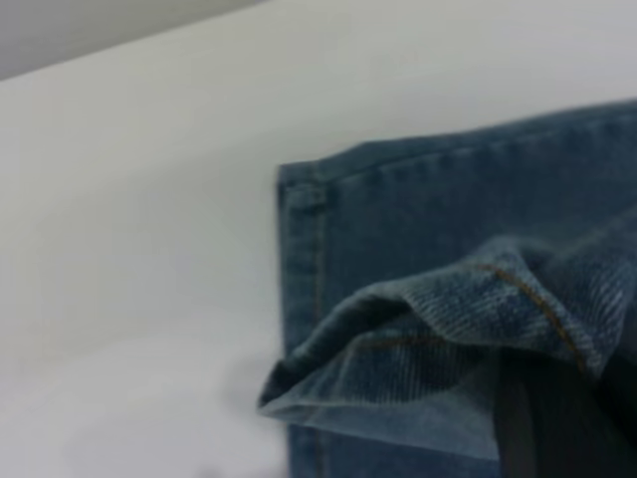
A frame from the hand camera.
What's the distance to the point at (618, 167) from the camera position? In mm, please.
roughly 310 mm

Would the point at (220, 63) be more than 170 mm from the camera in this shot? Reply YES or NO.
YES

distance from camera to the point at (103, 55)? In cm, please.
roughly 32.7 cm

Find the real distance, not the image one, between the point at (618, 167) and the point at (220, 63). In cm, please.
roughly 21.2 cm

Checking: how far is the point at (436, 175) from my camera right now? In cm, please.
roughly 30.8 cm

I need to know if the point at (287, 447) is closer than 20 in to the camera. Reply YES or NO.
YES

